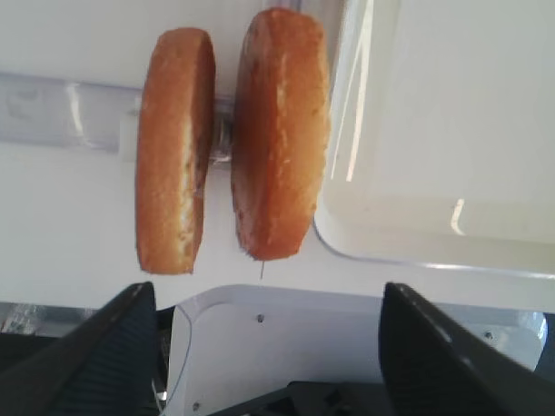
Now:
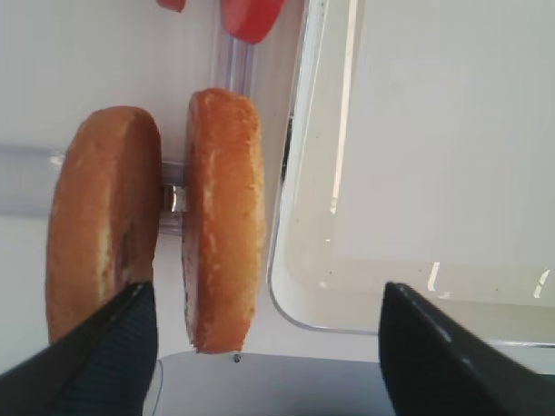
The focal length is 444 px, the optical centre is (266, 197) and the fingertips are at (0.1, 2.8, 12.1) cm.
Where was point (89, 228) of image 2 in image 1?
[175, 122]
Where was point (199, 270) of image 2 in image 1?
[266, 169]
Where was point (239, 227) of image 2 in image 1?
[308, 123]
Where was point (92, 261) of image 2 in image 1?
[177, 152]
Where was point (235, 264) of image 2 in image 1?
[303, 159]
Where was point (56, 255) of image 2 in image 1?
[148, 147]
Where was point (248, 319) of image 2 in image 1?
[310, 215]
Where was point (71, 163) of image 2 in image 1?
[157, 65]
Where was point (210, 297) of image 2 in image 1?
[279, 190]
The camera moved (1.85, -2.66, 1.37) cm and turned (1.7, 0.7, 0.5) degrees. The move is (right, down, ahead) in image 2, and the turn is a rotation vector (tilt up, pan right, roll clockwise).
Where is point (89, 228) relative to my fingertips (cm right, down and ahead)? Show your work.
Same point in image 1: (175, 122)
Lens distortion: small
Corrected for the turn = (175, 122) rotated by (-1.7, -0.7, -0.5) degrees = (169, 136)
Shift in y = 136 − 228 = -92 px
Pixels from centre = 136 − 197 = -61 px
Depth = (focal length × move down − pixels from centre × move ahead) ÷ shift = (444 × (-2.66) − (-61) × 1.37) ÷ (-92) = (-1181.04 − (-83.57)) ÷ (-92) = -1097.47 ÷ (-92) = 11.9 cm
Right of the camera = (x − centre x) × depth ÷ focal length = (89 − 266) × 11.9 ÷ 444 = -4.7 cm
Down from the camera = (y − centre y) × depth ÷ focal length = (228 − 197) × 11.9 ÷ 444 = 0.8 cm
Offset = (right, down, depth) − fingertips = (-4.7, 0.8, 11.9) − (0.1, 2.8, 12.1) = (-4.8, -2.0, -0.2) cm
Between the fingers? no
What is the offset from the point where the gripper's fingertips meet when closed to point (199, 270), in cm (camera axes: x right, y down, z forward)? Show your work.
Same point in image 1: (266, 169)
Lens distortion: small
Corrected for the turn = (266, 169) rotated by (-1.7, -0.7, -0.5) degrees = (260, 182)
Shift in y = 182 − 270 = -88 px
Pixels from centre = 182 − 197 = -15 px
Depth = (focal length × move down − pixels from centre × move ahead) ÷ shift = (444 × (-2.66) − (-15) × 1.37) ÷ (-88) = (-1181.04 − (-20.55)) ÷ (-88) = -1160.49 ÷ (-88) = 13.2 cm
Right of the camera = (x − centre x) × depth ÷ focal length = (199 − 266) × 13.2 ÷ 444 = -2.0 cm
Down from the camera = (y − centre y) × depth ÷ focal length = (270 − 197) × 13.2 ÷ 444 = 2.2 cm
Offset = (right, down, depth) − fingertips = (-2.0, 2.2, 13.2) − (0.1, 2.8, 12.1) = (-2.1, -0.6, 1.1) cm
Between the fingers? maybe
